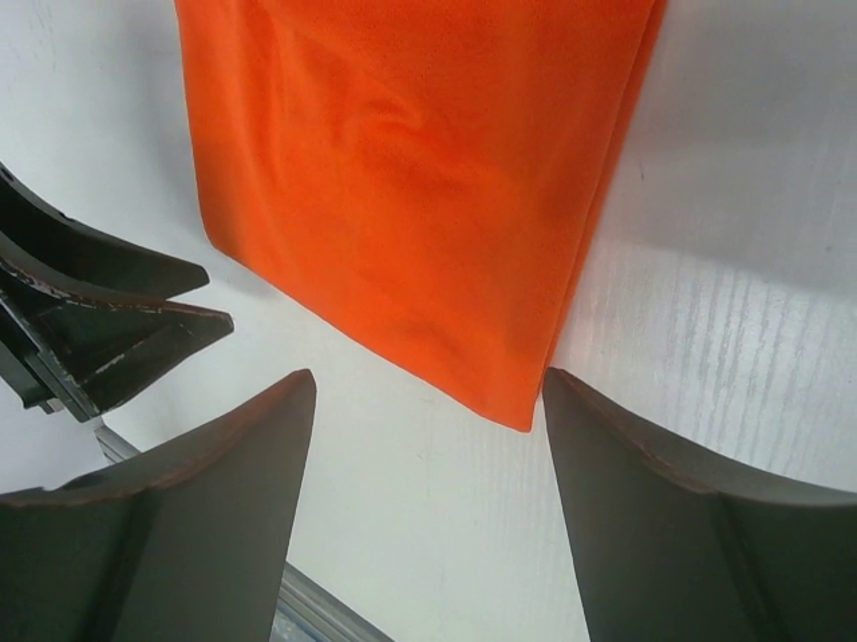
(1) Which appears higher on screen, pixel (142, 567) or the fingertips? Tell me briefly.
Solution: The fingertips are higher in the image.
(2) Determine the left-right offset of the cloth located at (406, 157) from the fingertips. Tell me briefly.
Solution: Something like 0.009m to the left.
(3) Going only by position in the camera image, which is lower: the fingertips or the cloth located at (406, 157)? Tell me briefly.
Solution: In the camera image, the fingertips appear lower than the cloth located at (406, 157).
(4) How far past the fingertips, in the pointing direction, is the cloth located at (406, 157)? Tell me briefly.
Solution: About 0.101m, forward only.
